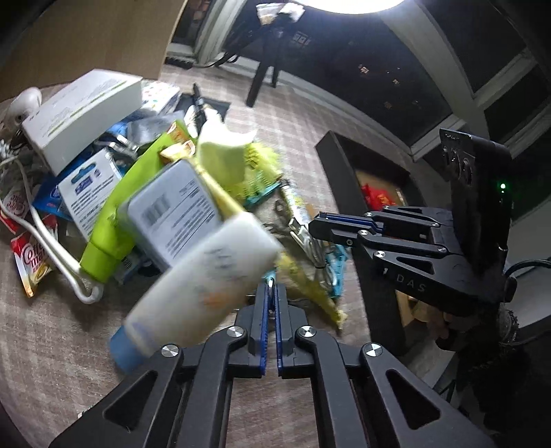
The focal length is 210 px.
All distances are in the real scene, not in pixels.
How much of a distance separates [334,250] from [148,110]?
29.1cm

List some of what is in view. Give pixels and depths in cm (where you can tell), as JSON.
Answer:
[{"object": "green tube", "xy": [114, 214], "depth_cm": 12.2}, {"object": "white sunscreen tube", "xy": [206, 289]}]

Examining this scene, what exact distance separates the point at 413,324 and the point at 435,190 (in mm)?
851

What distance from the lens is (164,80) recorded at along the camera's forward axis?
259mm

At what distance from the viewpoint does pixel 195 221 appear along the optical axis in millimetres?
154

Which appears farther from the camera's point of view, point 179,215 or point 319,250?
point 319,250

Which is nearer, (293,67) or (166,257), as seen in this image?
(166,257)

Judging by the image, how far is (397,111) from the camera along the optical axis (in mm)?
570

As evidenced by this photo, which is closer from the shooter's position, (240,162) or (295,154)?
(240,162)

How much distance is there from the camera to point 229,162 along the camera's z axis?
0.595 ft

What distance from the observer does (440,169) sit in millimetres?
918

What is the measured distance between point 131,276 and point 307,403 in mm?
210

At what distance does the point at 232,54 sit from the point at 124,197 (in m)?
0.385

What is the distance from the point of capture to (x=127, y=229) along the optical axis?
0.121 m

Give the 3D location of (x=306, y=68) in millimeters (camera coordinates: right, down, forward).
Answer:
(89, -432, 423)

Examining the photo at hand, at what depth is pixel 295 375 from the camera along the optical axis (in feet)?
0.216

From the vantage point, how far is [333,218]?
0.172 m

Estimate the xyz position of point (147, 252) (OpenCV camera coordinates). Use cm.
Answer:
(-8.7, 1.3, 12.8)
